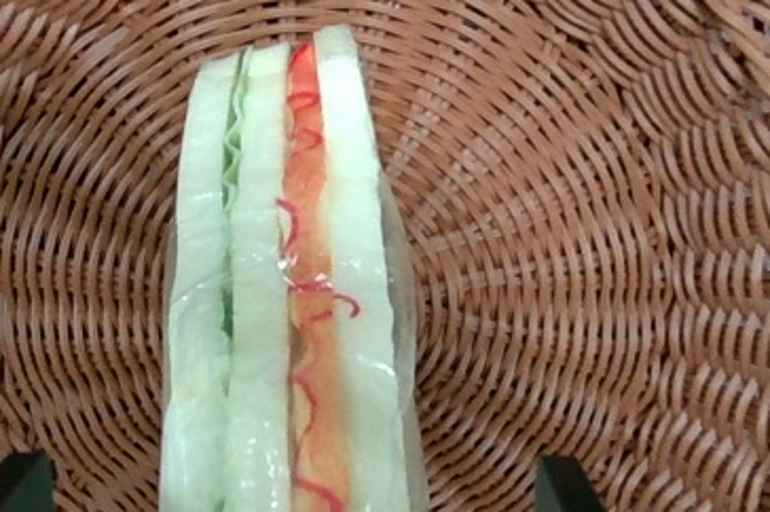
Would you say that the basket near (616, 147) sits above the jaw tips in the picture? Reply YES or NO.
YES.

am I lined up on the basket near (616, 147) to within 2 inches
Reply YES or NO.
NO.

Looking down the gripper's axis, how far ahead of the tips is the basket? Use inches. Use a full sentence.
Looking down the gripper's axis, the fingertips are behind the basket by 3.8 inches.

